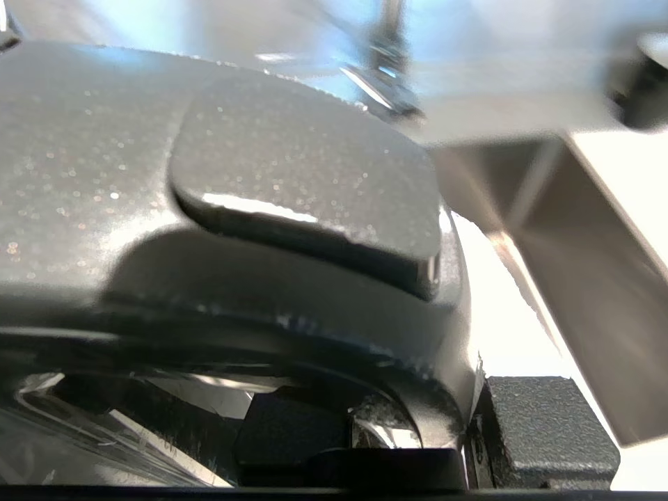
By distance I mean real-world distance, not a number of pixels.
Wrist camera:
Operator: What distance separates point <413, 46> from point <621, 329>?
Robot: It comes to 44.3 cm.
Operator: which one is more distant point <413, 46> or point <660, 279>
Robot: The more distant is point <413, 46>.
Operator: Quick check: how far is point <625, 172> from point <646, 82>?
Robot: Around 11.8 cm.
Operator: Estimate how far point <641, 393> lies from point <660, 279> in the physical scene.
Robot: Approximately 14.3 cm.
